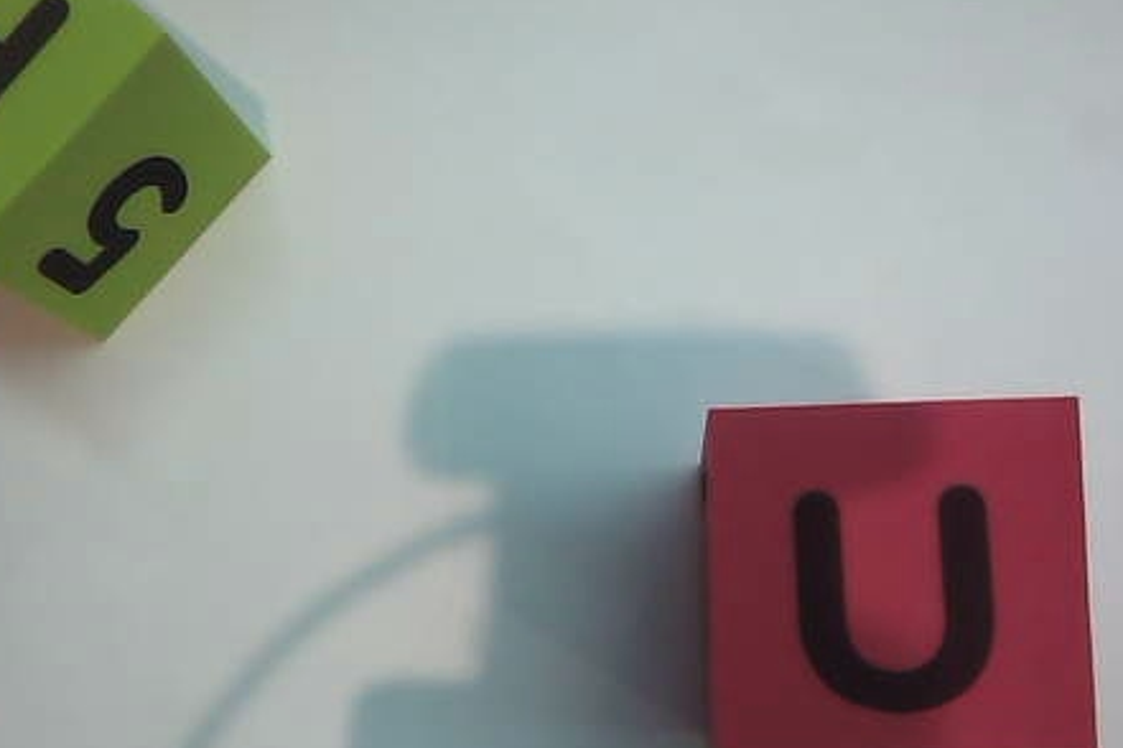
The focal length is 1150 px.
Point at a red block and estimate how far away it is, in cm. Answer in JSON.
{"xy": [897, 548], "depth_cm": 16.3}
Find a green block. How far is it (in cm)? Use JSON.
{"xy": [21, 108], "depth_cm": 19.0}
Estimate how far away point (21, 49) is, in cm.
19.1
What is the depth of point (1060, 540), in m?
0.16
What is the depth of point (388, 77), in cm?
23.6
